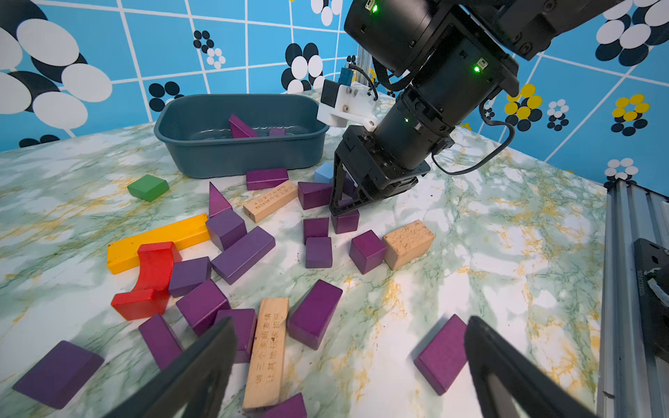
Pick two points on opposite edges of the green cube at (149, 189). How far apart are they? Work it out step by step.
Actual size ≈ 3.5 cm
Edge pixels: (142, 177), (155, 199)
Size in pixels = √((155 - 142)² + (199 - 177)²) = 26 px
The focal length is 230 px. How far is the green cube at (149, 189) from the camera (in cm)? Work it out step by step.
Depth = focal length × actual size / size in pixels = 230 × 3.5 / 26 = 31.0 cm
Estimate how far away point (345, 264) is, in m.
0.274
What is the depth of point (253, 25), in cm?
52.5
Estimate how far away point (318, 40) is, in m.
0.668
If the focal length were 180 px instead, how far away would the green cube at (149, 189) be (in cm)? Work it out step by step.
Depth = focal length × actual size / size in pixels = 180 × 3.5 / 26 = 24.2 cm
